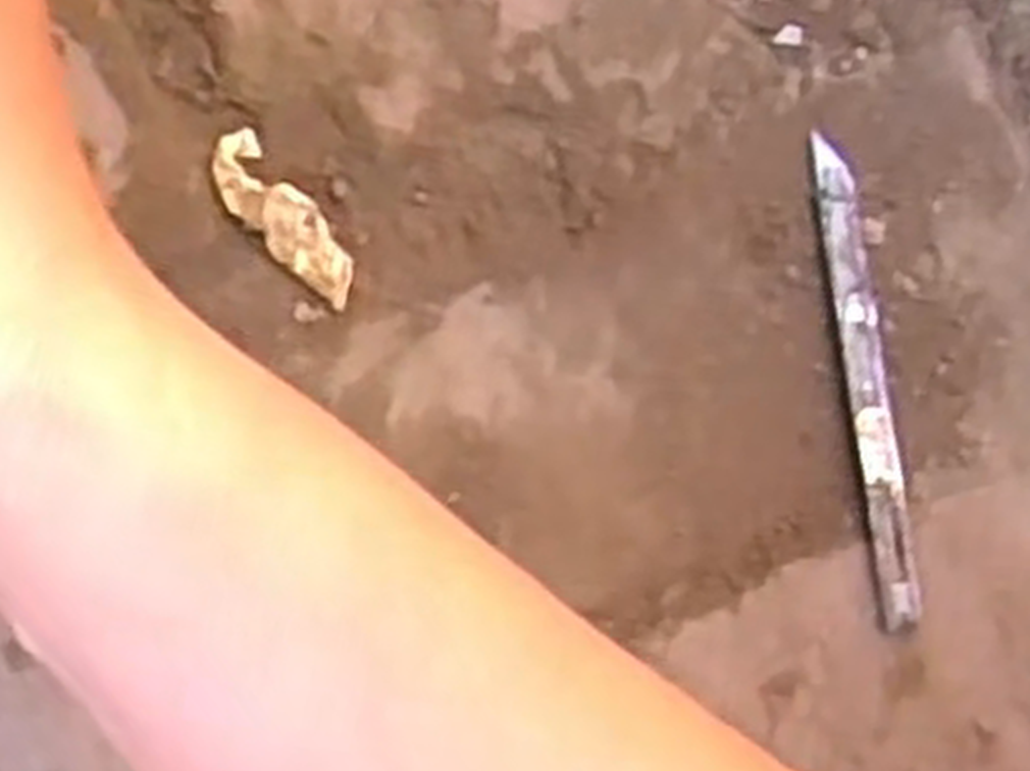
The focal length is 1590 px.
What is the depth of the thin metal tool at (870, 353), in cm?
44.4
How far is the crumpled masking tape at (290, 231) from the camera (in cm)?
43.7
